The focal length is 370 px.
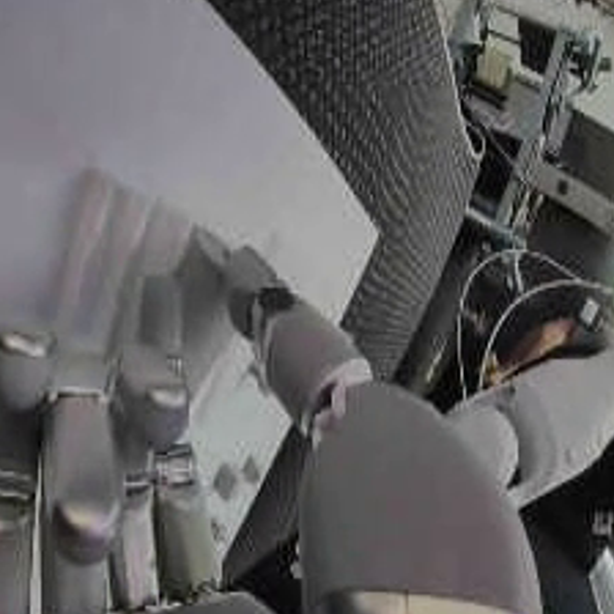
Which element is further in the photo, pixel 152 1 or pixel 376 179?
pixel 376 179

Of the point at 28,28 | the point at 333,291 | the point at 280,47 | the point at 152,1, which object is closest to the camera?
the point at 28,28

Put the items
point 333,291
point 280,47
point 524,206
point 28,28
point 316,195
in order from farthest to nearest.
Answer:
point 524,206
point 333,291
point 316,195
point 280,47
point 28,28

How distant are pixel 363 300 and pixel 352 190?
5.16 inches

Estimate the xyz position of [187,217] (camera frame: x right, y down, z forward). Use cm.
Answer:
(-5.1, -3.2, 15.7)

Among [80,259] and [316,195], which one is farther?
[316,195]

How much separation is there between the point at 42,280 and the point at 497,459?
387 millimetres

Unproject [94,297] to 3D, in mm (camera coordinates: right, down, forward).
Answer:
(-82, -5, 129)

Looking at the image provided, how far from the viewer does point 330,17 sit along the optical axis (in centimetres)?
19.1

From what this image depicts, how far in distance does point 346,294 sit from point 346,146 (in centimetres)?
11.8

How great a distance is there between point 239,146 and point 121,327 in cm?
8.5

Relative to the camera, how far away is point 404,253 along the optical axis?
45.8 centimetres

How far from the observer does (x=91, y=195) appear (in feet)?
0.378

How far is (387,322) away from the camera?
1.698 feet

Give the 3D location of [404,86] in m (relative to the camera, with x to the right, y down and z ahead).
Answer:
(0.084, -0.146, 0.294)

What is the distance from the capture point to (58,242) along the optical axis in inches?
4.32

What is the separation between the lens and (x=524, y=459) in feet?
1.229

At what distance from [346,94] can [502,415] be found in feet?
1.075

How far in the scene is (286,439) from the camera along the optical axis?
0.384m

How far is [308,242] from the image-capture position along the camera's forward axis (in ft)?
0.816

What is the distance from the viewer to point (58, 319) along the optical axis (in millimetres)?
117

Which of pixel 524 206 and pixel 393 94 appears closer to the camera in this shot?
pixel 393 94

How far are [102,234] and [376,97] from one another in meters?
0.215
